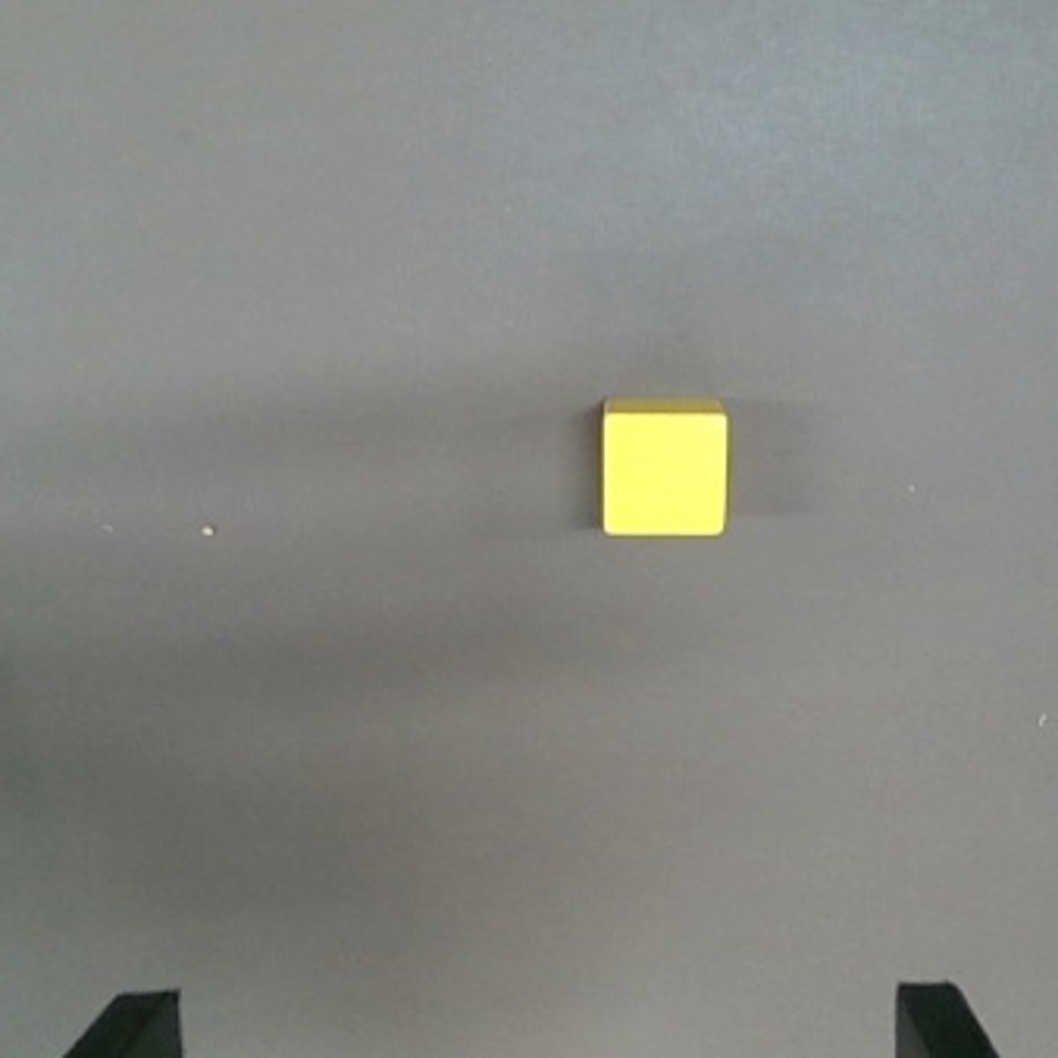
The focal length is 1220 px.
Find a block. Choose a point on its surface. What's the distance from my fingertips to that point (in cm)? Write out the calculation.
Where the fingertips would meet: at (541, 1009), depth ≈ 16.4 cm
Block: at (665, 464), depth ≈ 48.8 cm
Ahead = object depth − fingertip depth = 48.8 − 16.4 = 32.4 cm
Right of the fingertips ≈ 2.9 cm
Down from the fingertips ≈ -10.1 cm
Distance = √(ahead² + right² + down²) = √(32.4² + 2.9² + (-10.1)²) = 34.1 cm
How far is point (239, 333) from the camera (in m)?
0.52
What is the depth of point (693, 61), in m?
0.49
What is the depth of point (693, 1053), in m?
0.62
